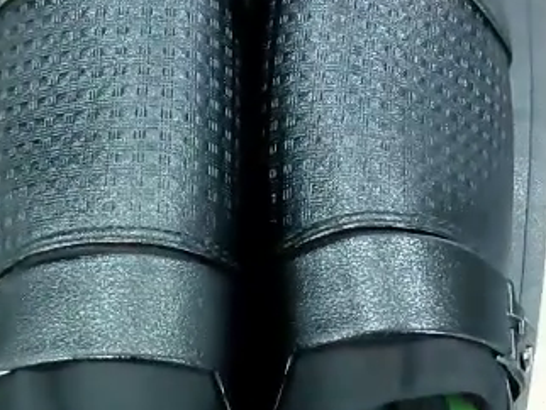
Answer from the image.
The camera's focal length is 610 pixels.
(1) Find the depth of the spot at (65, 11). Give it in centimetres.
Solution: 10.7 centimetres.
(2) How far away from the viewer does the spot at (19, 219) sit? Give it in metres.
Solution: 0.102 metres.
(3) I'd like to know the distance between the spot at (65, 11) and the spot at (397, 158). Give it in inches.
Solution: 2.6 inches.
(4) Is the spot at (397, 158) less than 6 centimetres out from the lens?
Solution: No.
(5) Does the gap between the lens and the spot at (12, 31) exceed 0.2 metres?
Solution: No.
